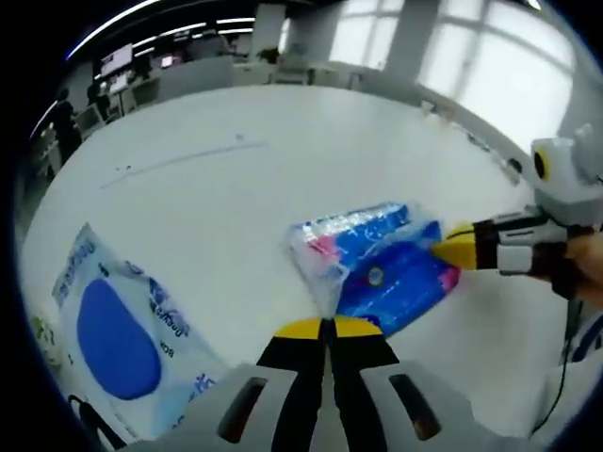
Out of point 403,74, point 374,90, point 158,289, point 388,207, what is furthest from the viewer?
point 374,90

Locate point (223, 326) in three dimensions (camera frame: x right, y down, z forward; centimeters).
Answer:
(-6.4, 6.1, 10.9)

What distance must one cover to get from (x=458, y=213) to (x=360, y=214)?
0.18 meters

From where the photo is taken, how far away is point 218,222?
0.16 meters

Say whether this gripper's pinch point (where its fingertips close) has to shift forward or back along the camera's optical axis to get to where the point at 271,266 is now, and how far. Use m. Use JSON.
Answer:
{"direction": "forward", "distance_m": 0.021}

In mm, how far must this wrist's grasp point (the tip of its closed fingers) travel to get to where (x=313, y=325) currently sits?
29

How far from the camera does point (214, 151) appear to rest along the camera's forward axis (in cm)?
23.9

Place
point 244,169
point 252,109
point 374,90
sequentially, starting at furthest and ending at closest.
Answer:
point 374,90 > point 252,109 > point 244,169

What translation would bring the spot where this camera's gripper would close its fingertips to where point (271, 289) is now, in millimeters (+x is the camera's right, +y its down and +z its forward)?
(-32, -10, 9)

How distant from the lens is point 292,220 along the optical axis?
7.02 inches

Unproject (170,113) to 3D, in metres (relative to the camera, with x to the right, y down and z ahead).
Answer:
(-0.424, -0.331, 0.360)

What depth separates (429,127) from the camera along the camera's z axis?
603 mm

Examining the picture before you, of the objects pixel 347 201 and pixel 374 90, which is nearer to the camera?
pixel 347 201

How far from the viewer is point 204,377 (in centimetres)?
7.4

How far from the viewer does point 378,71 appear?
211.4 cm

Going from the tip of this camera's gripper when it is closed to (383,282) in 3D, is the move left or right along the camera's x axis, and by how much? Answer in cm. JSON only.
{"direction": "right", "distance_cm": 4.9}

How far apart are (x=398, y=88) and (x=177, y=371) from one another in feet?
9.68

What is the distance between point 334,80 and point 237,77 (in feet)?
4.72

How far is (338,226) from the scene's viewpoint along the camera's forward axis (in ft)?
0.56

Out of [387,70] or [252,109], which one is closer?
[252,109]

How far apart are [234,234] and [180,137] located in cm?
26.8

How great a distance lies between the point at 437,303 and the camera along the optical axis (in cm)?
14.4

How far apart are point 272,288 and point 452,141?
0.77 meters

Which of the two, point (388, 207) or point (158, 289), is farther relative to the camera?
point (388, 207)

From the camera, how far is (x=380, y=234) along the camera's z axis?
17.2 cm

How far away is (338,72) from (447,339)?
334.1 cm

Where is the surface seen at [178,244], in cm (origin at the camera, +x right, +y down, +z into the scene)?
(-12.3, 1.1, 13.9)
